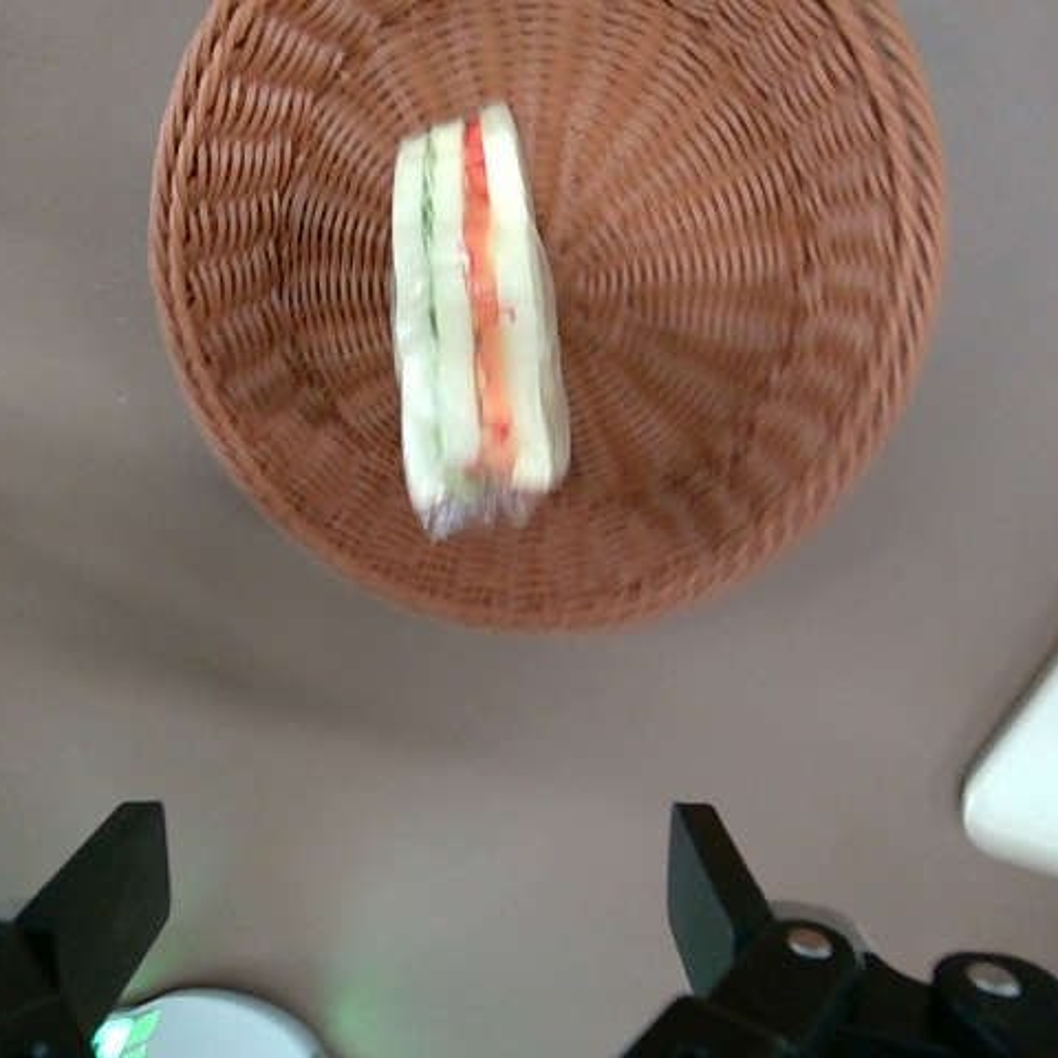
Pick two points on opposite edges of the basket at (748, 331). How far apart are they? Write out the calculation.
Physical size: about 29.2 cm
Opposite edges: (162, 315), (933, 315)
Size in pixels = 933 - 162 = 771 px
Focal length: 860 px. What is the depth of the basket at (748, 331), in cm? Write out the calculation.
Distance from the camera = focal length * physical size / size in pixels = 860 * 29.2 / 771 = 32.6 cm
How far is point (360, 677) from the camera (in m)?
0.473
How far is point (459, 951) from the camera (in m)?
0.563
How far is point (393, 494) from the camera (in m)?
0.400
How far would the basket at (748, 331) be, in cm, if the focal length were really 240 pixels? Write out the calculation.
Distance from the camera = focal length * physical size / size in pixels = 240 * 29.2 / 771 = 9.1 cm
